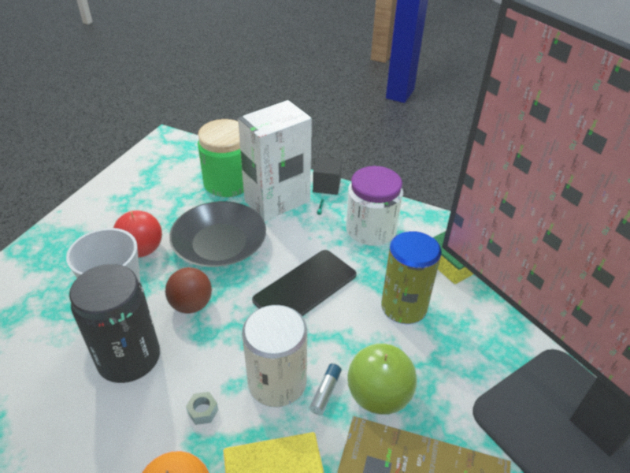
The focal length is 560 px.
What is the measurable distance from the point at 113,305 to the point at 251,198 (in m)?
0.366

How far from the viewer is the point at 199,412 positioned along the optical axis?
0.655 metres

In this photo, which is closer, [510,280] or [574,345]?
[574,345]

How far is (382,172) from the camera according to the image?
859 mm

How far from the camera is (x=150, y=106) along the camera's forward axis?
2.477m

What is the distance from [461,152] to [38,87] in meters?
1.920

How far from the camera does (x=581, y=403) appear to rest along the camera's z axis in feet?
2.090

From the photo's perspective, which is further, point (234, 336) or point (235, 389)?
point (234, 336)

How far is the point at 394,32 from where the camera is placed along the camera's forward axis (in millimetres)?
2344

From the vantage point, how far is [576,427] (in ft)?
2.158

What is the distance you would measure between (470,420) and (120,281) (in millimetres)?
444

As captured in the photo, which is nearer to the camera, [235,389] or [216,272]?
[235,389]

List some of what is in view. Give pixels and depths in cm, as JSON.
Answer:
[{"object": "ball", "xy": [188, 290], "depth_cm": 74.1}, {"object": "battery", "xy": [325, 389], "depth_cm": 68.0}, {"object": "jar", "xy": [220, 158], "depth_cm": 90.5}, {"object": "plate", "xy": [217, 233], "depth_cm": 89.6}]

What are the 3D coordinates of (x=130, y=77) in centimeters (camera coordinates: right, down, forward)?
(-87.8, -75.4, 266.1)

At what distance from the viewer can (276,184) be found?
35.04 inches

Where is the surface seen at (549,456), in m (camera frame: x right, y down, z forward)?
(0.264, 0.248, 0.631)

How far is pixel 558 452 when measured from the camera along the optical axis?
0.635m

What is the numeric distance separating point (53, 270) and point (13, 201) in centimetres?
134.9
